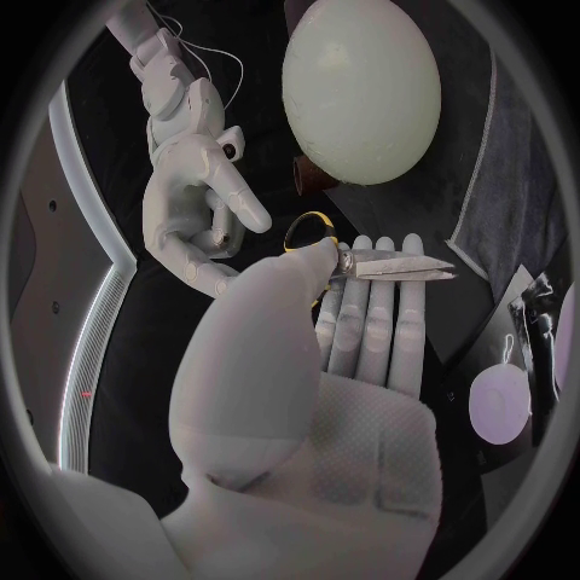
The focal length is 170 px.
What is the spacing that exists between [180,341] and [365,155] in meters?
0.84

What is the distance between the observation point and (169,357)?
617 millimetres

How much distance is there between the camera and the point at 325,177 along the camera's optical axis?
1.173ft

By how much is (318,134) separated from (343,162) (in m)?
0.03

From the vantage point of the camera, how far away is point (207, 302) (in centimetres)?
74.3

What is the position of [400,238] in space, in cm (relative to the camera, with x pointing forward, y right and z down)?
(21.9, 17.2, -6.6)

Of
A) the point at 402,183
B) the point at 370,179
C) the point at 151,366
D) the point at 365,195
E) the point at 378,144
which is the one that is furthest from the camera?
the point at 151,366

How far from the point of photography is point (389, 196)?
0.720 ft

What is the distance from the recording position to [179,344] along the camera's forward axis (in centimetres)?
64.6

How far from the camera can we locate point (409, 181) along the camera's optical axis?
173mm

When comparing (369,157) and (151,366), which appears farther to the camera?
(151,366)

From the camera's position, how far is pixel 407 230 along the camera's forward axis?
0.657 feet

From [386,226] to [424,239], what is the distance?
8.3 cm

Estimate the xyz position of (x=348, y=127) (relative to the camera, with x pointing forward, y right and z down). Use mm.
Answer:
(94, 42, -96)

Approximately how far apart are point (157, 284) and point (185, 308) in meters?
0.44

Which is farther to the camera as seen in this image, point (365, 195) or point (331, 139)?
point (365, 195)

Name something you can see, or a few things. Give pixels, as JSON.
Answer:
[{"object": "blades", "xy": [405, 270]}]

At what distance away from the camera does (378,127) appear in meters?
0.09
